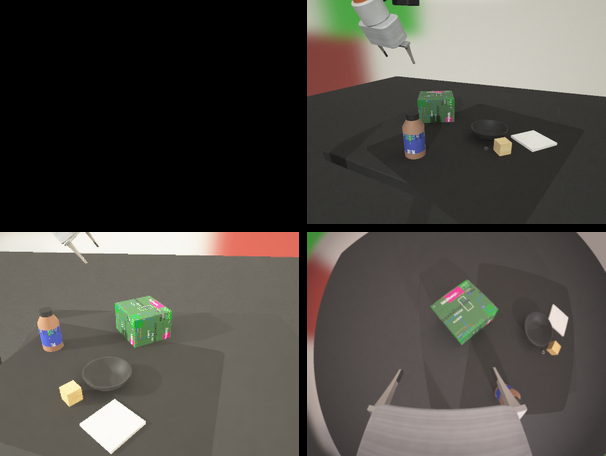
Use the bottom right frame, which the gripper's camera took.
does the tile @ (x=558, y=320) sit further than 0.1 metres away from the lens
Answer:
yes
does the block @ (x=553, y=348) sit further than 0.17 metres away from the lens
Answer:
yes
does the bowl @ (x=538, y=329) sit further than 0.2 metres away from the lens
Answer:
yes
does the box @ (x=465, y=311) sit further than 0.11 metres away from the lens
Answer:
yes
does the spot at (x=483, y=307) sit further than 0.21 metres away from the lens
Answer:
yes
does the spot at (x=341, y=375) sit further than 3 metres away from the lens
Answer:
no
